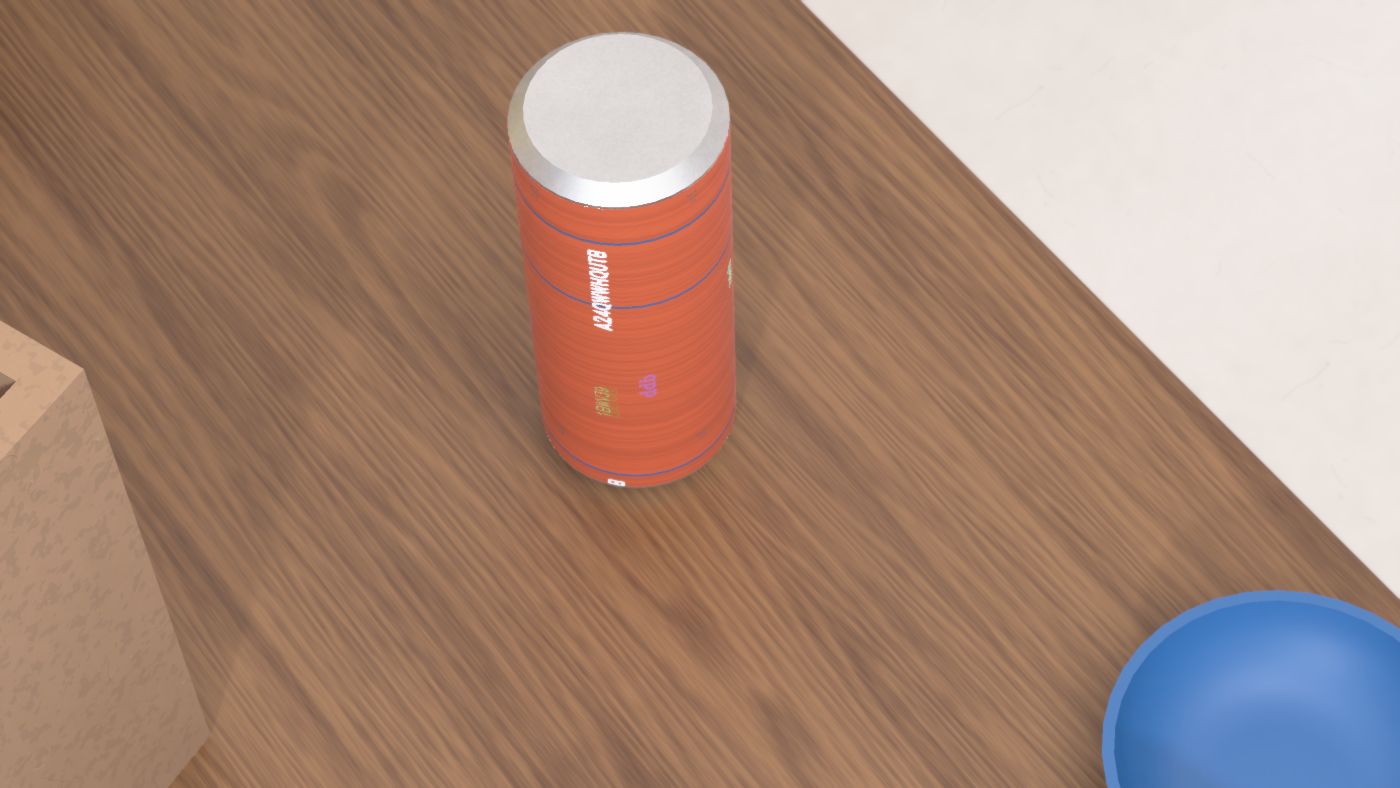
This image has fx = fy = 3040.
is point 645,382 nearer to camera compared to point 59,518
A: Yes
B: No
B

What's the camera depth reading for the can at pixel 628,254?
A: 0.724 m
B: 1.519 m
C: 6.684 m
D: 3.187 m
A

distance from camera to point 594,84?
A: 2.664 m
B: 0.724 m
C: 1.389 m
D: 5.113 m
B

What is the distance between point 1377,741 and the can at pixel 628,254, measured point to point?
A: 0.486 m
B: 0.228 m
B

